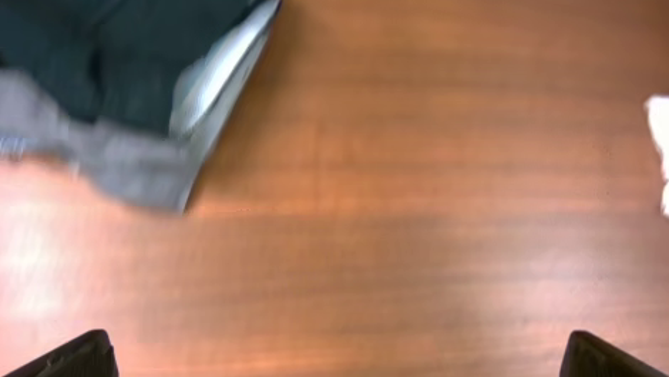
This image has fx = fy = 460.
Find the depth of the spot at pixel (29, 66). Roughly 33.6 cm
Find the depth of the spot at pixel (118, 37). Roughly 37.7 cm
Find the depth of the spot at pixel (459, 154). Roughly 52.9 cm
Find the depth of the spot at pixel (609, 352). Roughly 8.0 cm
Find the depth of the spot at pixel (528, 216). Roughly 52.8 cm
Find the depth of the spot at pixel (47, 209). Roughly 42.7 cm
